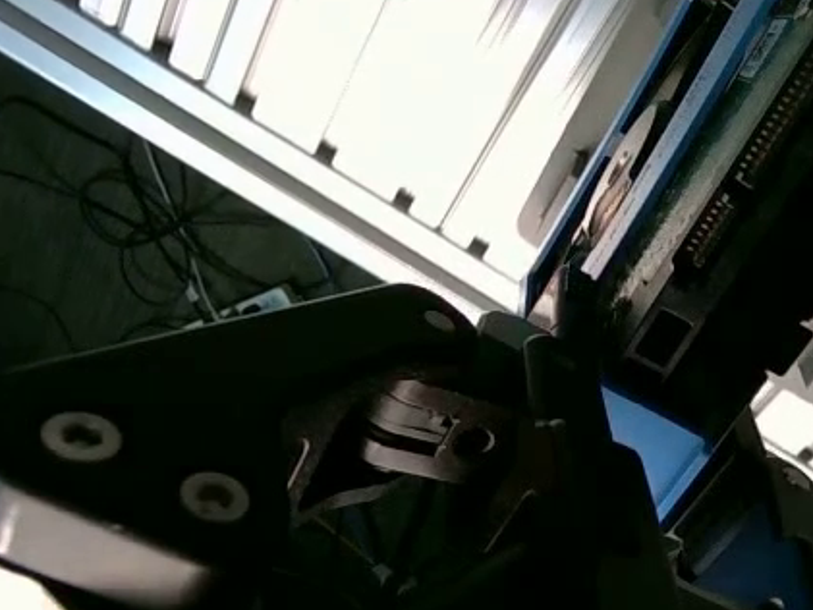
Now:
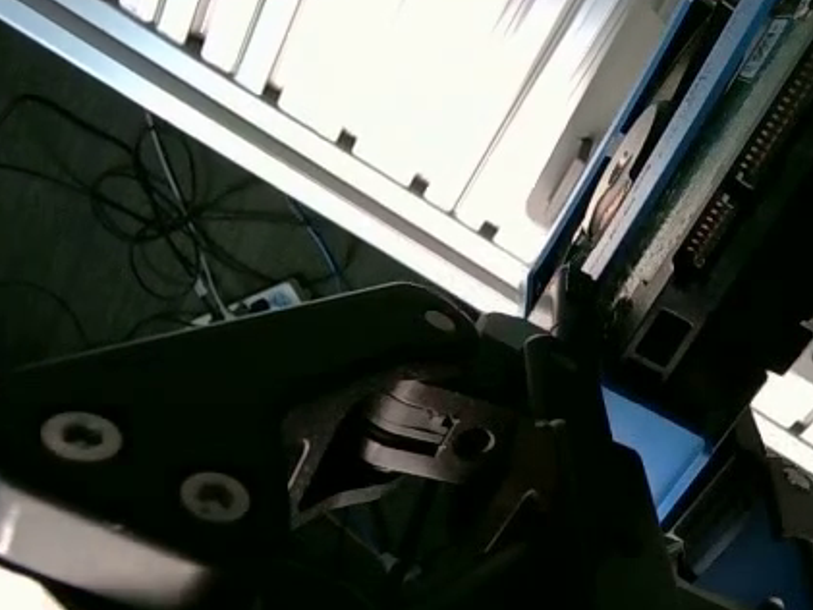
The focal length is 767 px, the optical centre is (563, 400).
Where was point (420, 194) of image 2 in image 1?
[404, 209]
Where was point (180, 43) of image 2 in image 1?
[146, 49]
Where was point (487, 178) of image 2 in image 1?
[476, 191]
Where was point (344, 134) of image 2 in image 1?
[323, 145]
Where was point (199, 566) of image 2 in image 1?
on the gripper
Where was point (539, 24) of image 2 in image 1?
[531, 28]
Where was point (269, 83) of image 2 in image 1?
[242, 92]
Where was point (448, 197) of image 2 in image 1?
[435, 213]
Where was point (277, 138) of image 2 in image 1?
[251, 149]
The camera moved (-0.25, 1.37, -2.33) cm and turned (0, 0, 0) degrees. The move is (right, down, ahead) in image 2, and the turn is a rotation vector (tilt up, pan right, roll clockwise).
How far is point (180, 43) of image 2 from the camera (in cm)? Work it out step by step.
In image 1: (146, 49)
Lens distortion: small
Without the rotation = (146, 49) rotated by (0, 0, 0) degrees = (146, 49)
Parallax in x = 146 - 180 = -34 px
Pixels from centre = 146 - 563 = -417 px
Depth = (focal length * move right - pixels from centre * move ahead) / parallax = (767 * (-0.25) - (-417) * (-2.33)) / (-34) = (-191.75 - 971.61) / (-34) = -1163.36 / (-34) = 34.2 cm
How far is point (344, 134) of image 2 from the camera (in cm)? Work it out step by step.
In image 1: (323, 145)
Lens distortion: small
Without the rotation = (323, 145) rotated by (0, 0, 0) degrees = (323, 145)
Parallax in x = 323 - 344 = -21 px
Pixels from centre = 323 - 563 = -240 px
Depth = (focal length * move right - pixels from centre * move ahead) / parallax = (767 * (-0.25) - (-240) * (-2.33)) / (-21) = (-191.75 - 559.2) / (-21) = -750.95 / (-21) = 35.8 cm
